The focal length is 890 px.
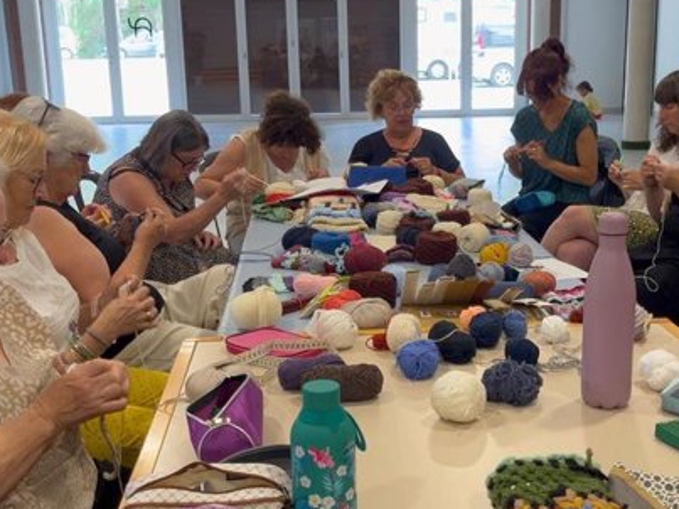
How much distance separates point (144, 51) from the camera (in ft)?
48.2

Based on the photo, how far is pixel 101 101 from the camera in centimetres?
1499

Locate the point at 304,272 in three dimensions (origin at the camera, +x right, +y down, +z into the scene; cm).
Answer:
(-10, 5, 260)

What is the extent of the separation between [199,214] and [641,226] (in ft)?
5.72

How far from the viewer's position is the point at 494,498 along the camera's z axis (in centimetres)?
120

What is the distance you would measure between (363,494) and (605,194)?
10.6 ft

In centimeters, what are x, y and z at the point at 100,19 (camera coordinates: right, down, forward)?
(-381, -376, 1454)

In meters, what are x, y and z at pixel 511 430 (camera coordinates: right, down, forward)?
(0.30, 0.30, 1.51)

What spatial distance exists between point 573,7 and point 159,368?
13412 mm

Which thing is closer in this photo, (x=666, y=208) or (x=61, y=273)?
(x=61, y=273)

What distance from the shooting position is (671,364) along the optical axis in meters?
1.62

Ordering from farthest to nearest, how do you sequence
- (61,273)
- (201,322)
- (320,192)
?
(320,192)
(201,322)
(61,273)

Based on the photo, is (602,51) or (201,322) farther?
(602,51)

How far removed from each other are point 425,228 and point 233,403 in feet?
5.40

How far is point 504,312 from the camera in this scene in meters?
2.04

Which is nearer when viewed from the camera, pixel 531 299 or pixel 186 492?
pixel 186 492

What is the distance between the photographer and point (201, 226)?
333 centimetres

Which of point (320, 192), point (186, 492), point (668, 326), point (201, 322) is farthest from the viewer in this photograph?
point (320, 192)

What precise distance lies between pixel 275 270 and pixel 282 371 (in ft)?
3.23

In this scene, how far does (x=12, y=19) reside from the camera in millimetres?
14529

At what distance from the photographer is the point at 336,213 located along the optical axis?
10.9 feet

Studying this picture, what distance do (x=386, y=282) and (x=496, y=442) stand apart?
0.82 metres

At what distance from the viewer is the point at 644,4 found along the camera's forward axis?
387 inches
